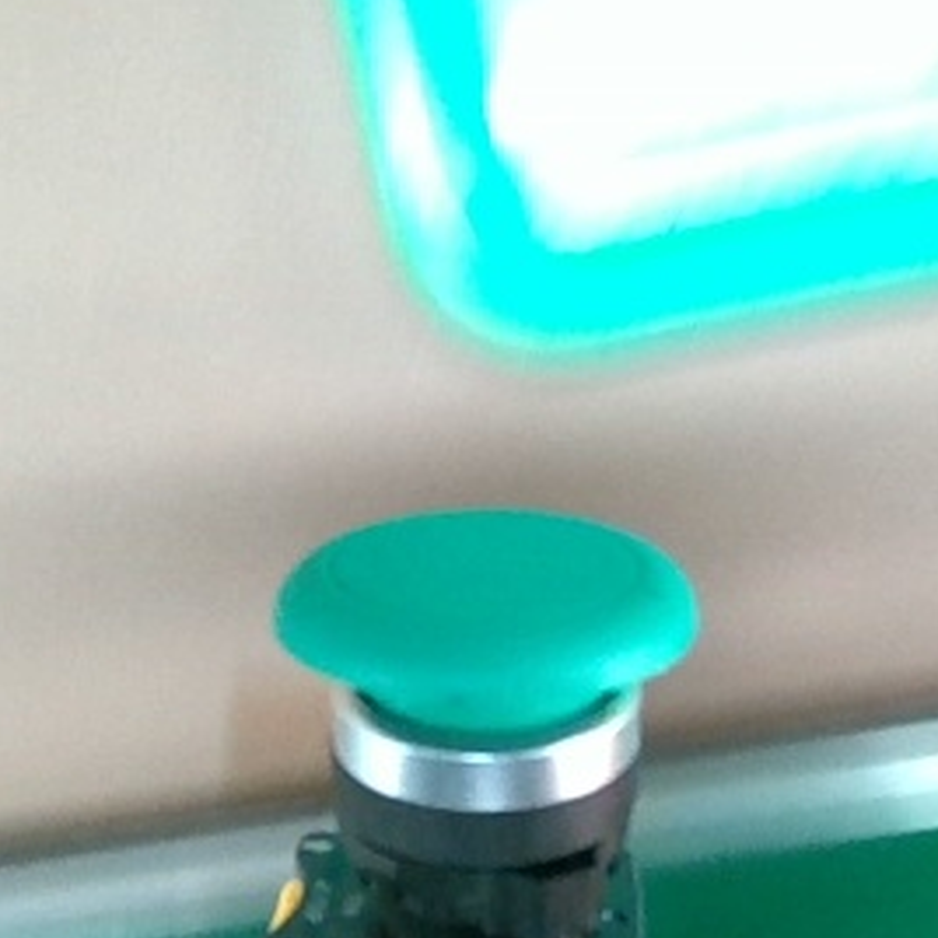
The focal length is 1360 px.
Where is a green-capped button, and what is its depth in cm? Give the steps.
Location: (484, 624)
Opposite edges: (278, 626), (694, 626)
Size in the image = 694 - 278 = 416 px
True size ~ 4.1 cm
Distance = focal length * true size / size in the image = 1360 * 4.1 / 416 = 13.4 cm
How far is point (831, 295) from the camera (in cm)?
24.3
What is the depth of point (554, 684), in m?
0.124
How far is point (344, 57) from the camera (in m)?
0.241
